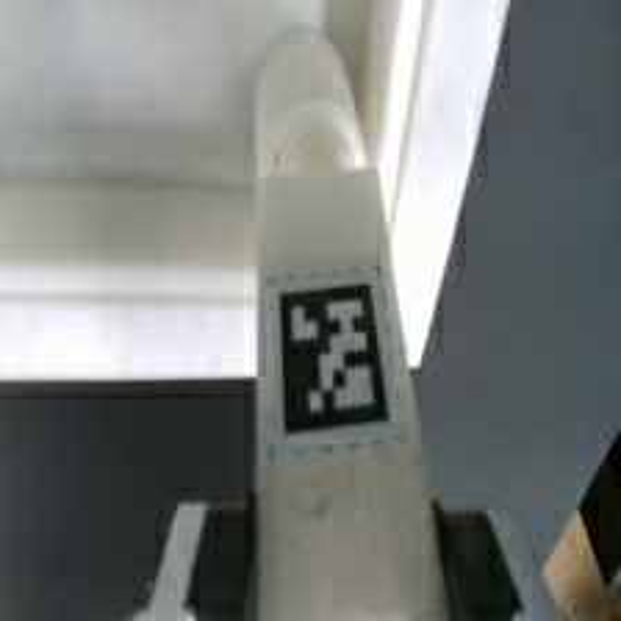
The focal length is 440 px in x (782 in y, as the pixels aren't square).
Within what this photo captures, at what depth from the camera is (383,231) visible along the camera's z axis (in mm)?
89

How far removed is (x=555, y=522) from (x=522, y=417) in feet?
0.269

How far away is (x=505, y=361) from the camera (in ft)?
0.712

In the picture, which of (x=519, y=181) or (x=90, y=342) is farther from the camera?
(x=519, y=181)

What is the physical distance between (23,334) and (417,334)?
13.1 centimetres

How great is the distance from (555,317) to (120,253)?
189 mm

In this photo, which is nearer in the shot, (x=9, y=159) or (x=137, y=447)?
(x=9, y=159)

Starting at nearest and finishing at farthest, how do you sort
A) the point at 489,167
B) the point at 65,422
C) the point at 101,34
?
the point at 101,34 → the point at 489,167 → the point at 65,422

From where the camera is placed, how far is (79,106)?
0.139 m

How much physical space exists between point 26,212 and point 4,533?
13.6cm

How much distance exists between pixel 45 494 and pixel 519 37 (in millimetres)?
236

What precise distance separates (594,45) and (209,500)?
20.5 cm

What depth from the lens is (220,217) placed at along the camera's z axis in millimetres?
150

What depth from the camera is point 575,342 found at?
21.7 centimetres

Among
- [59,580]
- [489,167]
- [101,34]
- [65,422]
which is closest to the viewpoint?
[101,34]

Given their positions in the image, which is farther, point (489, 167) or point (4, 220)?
point (489, 167)

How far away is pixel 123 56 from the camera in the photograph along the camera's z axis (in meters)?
0.135

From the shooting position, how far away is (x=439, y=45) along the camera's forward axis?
0.118 metres

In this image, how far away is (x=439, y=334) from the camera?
0.667 feet

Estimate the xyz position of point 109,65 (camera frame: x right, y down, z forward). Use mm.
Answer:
(-63, -42, 135)

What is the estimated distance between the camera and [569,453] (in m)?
0.256

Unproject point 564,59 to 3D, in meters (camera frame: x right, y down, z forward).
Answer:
(0.089, -0.049, 0.156)

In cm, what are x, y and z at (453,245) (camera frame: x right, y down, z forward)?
(5.8, -1.4, 18.3)
